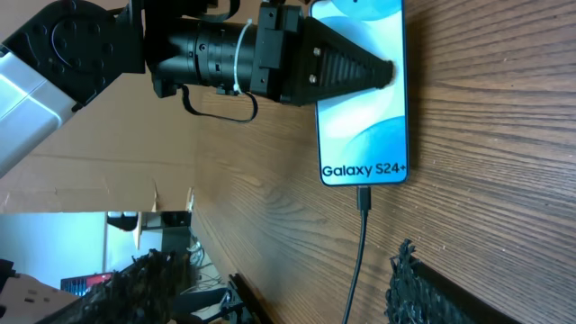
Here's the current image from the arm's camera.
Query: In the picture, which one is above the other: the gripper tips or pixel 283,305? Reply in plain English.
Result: In the picture, the gripper tips are above pixel 283,305.
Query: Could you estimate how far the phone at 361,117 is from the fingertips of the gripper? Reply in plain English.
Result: Around 174 mm to the phone at 361,117.
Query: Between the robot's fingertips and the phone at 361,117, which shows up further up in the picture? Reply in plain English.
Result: In the picture, the phone at 361,117 appears further up.
